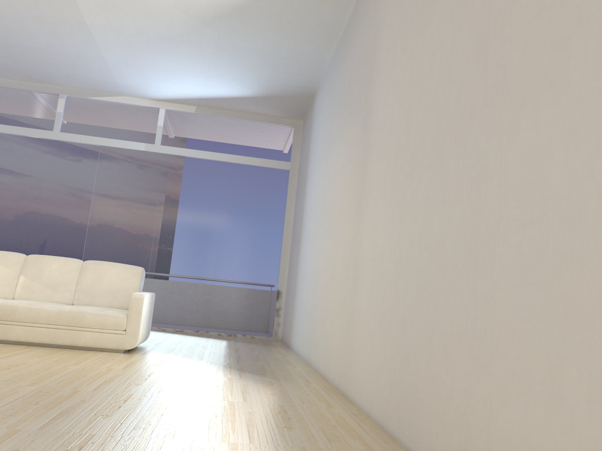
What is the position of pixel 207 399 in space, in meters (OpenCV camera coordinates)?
(-0.56, 1.05, 3.13)

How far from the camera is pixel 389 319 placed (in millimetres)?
2928

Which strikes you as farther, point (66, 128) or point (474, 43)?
point (66, 128)

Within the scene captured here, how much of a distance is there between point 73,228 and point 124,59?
749cm

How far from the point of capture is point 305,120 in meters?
8.30

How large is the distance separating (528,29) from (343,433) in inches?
78.8

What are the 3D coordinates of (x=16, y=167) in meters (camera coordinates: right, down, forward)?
(-6.68, -1.37, 12.23)

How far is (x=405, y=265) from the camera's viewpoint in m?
2.76

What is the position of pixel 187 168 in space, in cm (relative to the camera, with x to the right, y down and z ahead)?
(-180, -91, 831)

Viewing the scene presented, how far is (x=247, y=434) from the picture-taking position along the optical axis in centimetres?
243

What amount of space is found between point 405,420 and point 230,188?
6.27 meters

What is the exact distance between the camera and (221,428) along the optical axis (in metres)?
2.48

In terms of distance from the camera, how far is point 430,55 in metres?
2.75

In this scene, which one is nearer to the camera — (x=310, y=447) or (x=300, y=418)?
(x=310, y=447)

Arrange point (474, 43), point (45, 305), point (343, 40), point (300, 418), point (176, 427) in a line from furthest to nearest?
point (343, 40) → point (45, 305) → point (300, 418) → point (176, 427) → point (474, 43)

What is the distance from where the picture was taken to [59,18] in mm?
6002

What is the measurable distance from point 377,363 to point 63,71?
6.68 metres

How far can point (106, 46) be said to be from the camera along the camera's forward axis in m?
6.59

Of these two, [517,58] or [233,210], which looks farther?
[233,210]

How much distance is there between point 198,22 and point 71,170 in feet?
28.9

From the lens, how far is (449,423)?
2040 mm

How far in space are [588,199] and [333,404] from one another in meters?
2.38

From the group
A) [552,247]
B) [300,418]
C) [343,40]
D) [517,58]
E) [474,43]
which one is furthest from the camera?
[343,40]
